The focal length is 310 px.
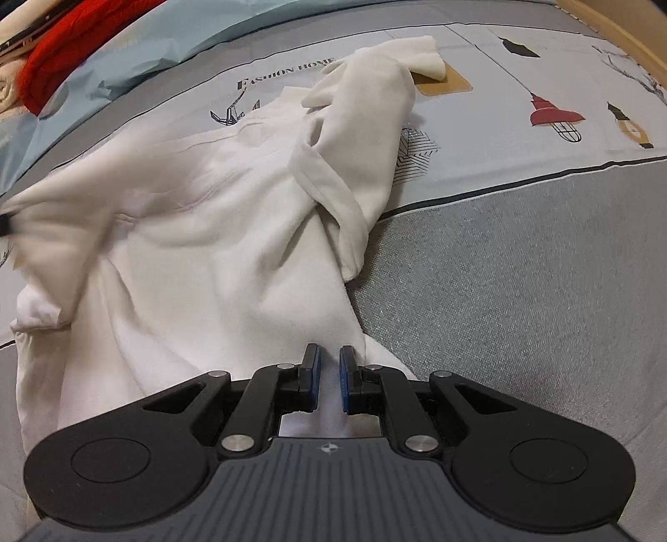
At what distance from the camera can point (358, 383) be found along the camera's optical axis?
0.094 m

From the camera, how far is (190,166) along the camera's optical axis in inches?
7.88

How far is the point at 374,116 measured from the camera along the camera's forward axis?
0.180 m

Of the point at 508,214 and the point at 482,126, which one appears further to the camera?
the point at 482,126

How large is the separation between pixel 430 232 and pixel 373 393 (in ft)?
0.434

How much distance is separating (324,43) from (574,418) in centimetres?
48.5

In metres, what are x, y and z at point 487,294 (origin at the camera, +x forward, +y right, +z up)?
(0.169, 0.093, -0.009)

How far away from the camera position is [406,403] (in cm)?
7.4

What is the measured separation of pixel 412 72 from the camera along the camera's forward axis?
0.910 feet

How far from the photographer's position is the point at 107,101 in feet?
1.455

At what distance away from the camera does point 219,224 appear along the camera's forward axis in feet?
0.585

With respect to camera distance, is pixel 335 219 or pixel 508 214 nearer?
pixel 335 219

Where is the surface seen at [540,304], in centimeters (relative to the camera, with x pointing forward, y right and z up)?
(15.8, 12.8, -1.6)

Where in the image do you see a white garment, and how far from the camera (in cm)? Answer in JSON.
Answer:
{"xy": [234, 234], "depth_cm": 17.5}

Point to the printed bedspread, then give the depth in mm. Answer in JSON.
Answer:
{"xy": [521, 138], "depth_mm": 215}

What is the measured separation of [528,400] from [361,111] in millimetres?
198

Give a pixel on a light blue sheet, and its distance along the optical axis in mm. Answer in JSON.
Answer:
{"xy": [138, 54], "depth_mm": 408}

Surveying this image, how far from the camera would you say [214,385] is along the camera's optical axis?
0.264 ft

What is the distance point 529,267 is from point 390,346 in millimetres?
103
